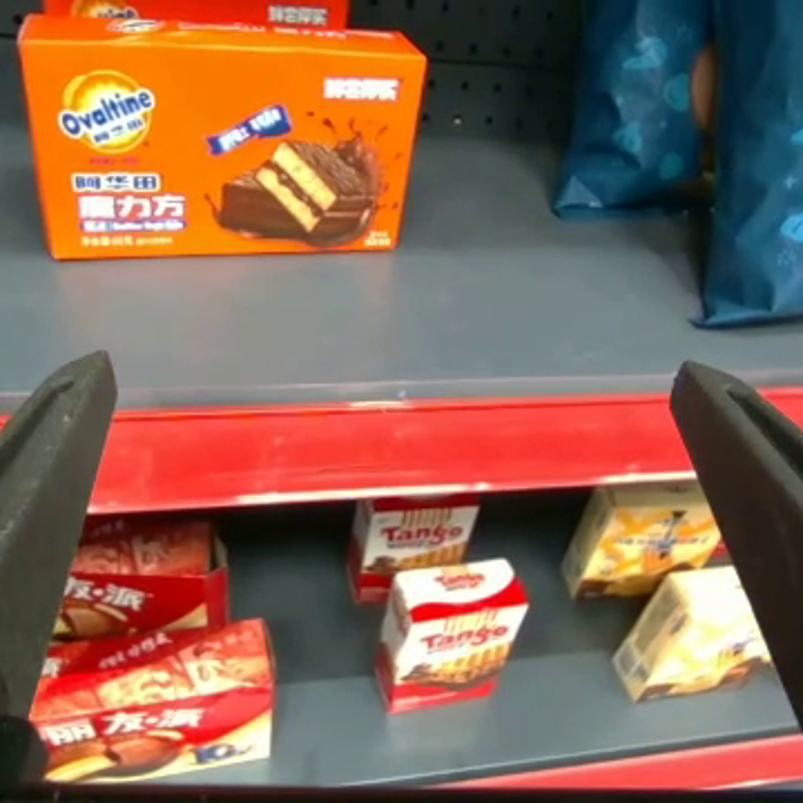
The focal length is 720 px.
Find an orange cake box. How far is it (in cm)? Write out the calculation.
Position in the image: (224, 132)
Edges: (32, 137), (413, 137)
Apparent span = 413 − 32 = 381 px
Actual span ≈ 17.2 cm
Depth = focal length × actual span / apparent span = 720 × 17.2 / 381 = 32.5 cm
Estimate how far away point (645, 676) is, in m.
0.608
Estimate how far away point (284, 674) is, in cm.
60.8
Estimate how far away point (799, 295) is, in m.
0.333
